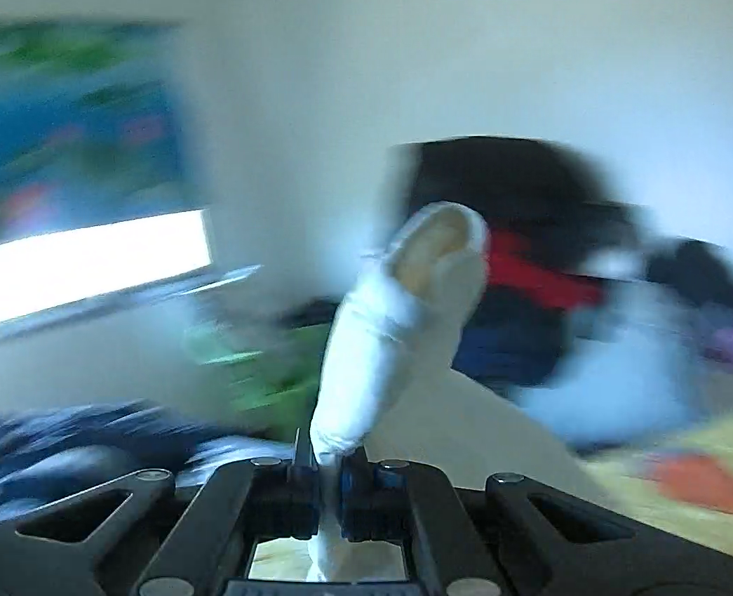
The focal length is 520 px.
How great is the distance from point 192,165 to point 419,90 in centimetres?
117.1

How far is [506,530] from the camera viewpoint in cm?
7.5

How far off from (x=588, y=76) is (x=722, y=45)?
0.53m

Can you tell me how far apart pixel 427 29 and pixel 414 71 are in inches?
8.02

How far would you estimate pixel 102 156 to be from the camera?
2.12m

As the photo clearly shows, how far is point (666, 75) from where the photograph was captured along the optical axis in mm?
1470

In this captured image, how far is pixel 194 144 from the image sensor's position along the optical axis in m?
2.49

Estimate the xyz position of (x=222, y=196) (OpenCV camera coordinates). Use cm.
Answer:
(-73.2, -52.1, 257.6)

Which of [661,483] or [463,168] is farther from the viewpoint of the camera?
[463,168]

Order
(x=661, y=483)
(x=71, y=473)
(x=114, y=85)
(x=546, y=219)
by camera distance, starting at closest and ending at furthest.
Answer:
(x=661, y=483)
(x=71, y=473)
(x=546, y=219)
(x=114, y=85)

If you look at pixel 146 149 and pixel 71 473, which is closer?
pixel 71 473

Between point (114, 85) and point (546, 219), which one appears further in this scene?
point (114, 85)

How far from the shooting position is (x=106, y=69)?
7.115 ft

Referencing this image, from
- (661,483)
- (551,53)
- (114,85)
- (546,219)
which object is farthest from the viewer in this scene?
(114,85)

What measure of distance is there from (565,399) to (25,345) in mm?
1974

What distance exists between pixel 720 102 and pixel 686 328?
79.6cm

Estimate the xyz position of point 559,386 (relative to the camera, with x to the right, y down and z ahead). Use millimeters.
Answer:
(554, 246, 1412)

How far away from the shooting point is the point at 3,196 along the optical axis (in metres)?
1.77

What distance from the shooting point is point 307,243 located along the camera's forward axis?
281.7 centimetres

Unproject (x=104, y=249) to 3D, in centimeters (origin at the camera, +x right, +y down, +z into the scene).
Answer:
(-115.8, -22.5, 212.2)

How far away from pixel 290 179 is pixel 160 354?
118.3 cm

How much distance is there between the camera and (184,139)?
2.45m

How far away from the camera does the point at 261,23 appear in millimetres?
2644
